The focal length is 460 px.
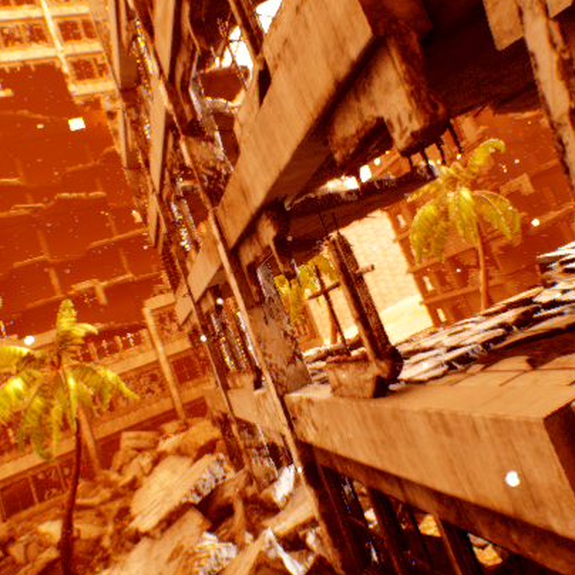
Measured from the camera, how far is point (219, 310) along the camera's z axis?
1022 cm

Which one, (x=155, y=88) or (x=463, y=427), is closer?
(x=463, y=427)

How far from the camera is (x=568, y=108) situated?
2.17 metres

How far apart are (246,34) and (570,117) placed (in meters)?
3.28

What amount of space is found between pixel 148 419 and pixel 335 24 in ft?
90.0

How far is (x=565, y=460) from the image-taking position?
2.40m

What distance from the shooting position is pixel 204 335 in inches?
460

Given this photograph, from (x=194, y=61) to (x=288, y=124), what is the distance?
3.46 m

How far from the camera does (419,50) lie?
8.64 feet

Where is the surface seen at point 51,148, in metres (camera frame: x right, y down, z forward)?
(-18.17, -10.80, 34.98)

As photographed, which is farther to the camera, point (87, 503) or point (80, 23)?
point (80, 23)

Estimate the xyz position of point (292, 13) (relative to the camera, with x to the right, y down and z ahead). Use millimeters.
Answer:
(42, -2171, 3480)

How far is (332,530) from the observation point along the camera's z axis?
6.79m

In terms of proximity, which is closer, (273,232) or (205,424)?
(273,232)

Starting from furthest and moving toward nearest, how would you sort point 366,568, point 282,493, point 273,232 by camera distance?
point 282,493, point 366,568, point 273,232

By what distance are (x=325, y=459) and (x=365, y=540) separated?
5.10 feet

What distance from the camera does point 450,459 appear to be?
331cm

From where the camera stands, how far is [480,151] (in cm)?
2355

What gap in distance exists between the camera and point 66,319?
16786 mm

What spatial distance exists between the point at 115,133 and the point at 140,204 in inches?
119

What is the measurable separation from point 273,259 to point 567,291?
19.2 ft

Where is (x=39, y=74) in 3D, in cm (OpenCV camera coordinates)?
(-1714, -1476, 3100)

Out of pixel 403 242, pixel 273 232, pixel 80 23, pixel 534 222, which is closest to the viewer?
pixel 273 232
